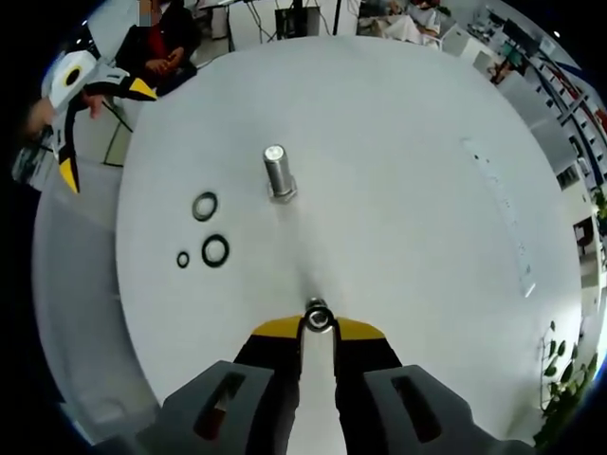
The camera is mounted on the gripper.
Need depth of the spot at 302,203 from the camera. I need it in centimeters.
It's roughly 20.6 centimeters from the lens.
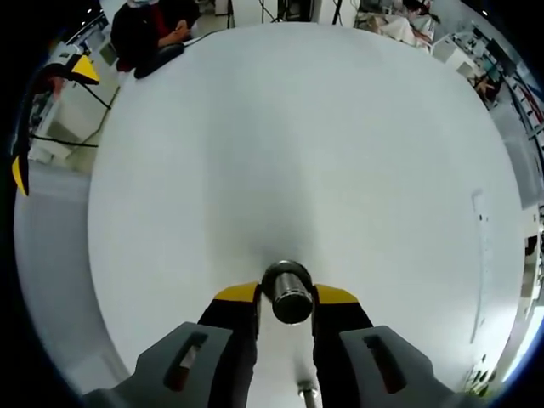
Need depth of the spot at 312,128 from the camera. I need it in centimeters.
It's roughly 16.4 centimeters from the lens.
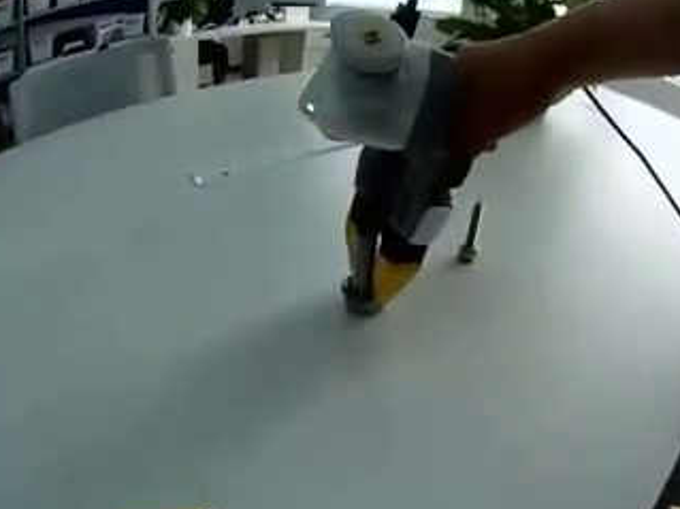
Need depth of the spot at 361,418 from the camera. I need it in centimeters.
It's roughly 26.4 centimeters from the lens.
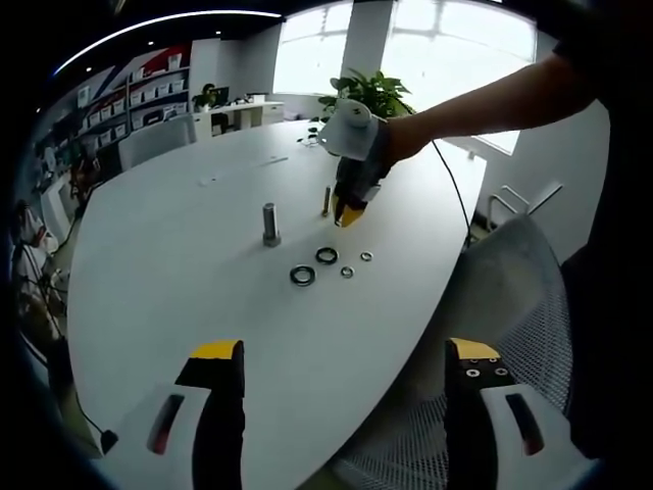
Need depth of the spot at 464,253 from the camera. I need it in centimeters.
It's roughly 39.0 centimeters from the lens.
